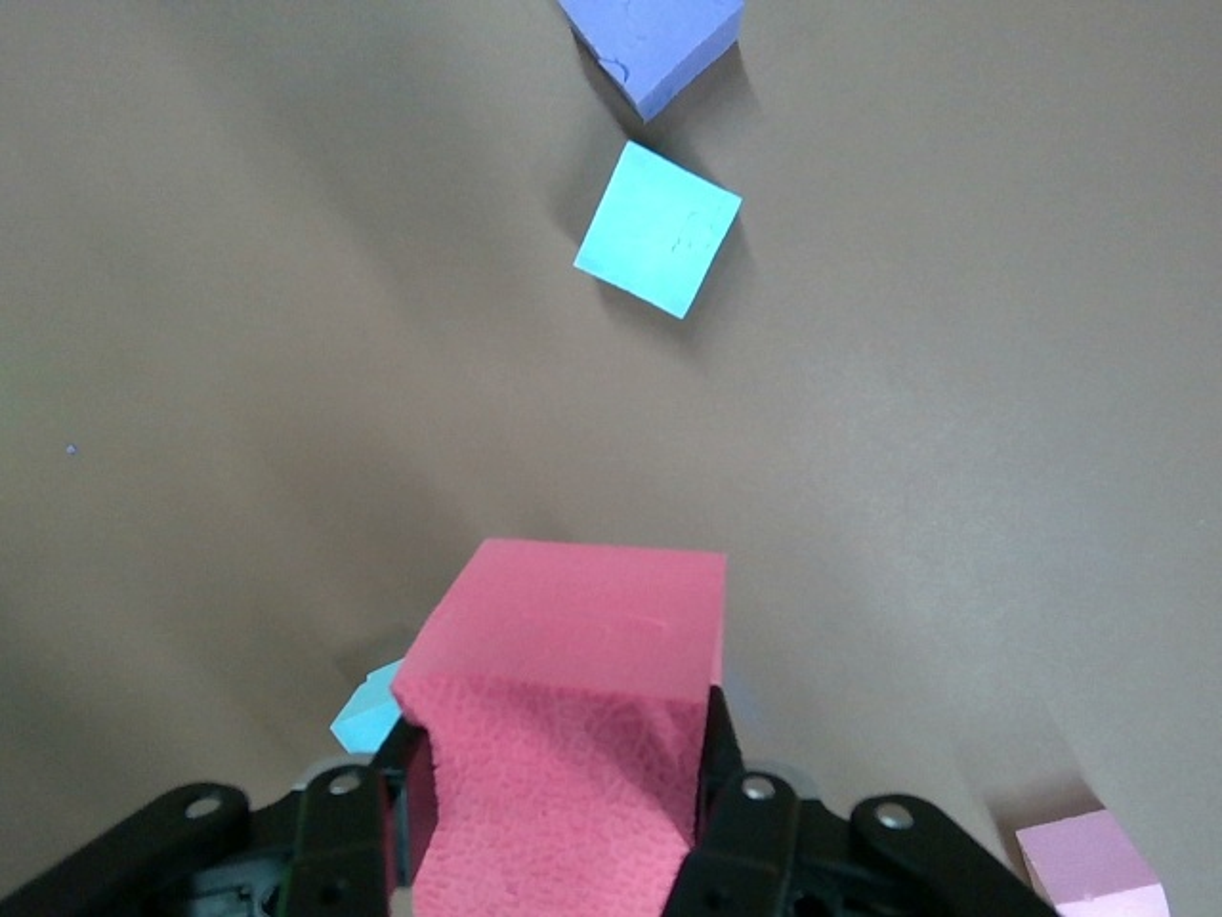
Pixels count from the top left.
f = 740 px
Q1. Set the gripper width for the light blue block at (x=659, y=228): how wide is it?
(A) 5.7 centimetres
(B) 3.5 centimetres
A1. (A)

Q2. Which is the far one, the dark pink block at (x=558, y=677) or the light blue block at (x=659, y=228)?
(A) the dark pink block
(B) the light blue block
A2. (B)

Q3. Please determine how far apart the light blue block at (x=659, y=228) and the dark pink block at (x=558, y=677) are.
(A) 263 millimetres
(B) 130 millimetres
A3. (A)

